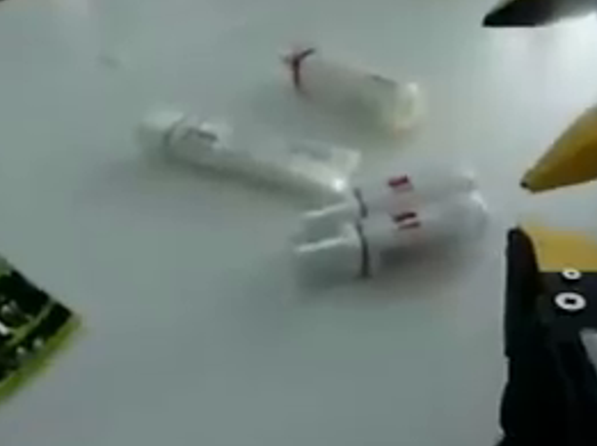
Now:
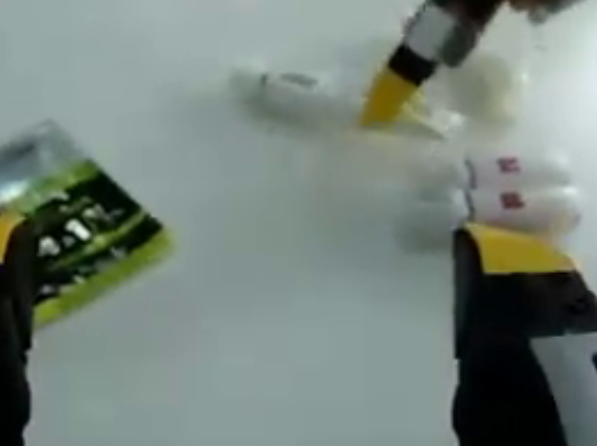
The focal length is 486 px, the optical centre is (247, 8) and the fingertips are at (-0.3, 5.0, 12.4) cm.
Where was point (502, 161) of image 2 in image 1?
[392, 182]
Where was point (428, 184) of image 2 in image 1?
[323, 219]
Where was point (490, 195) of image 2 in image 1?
[382, 220]
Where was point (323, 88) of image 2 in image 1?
[224, 139]
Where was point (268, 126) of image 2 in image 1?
[175, 186]
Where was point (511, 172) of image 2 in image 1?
[403, 191]
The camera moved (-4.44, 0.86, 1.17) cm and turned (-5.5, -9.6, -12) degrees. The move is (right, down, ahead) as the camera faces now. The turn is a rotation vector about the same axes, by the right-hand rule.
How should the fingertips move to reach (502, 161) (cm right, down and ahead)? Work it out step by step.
Same point in image 1: (392, 182)
Lens distortion: too large to triangulate
Depth ≈ 27.5 cm
Right of the camera ≈ 16.6 cm
Down from the camera ≈ 10.0 cm
Offset = (right, down, depth) - fingertips = (16.6, 10.0, 27.5) - (-0.3, 5.0, 12.4) = (16.9, 5.0, 15.1) cm
Between the fingers? no
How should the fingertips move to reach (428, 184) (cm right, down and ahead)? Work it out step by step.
Same point in image 1: (323, 219)
Lens distortion: too large to triangulate
Depth ≈ 27.1 cm
Right of the camera ≈ 11.2 cm
Down from the camera ≈ 10.8 cm
Offset = (right, down, depth) - fingertips = (11.2, 10.8, 27.1) - (-0.3, 5.0, 12.4) = (11.5, 5.8, 14.7) cm
Between the fingers? no
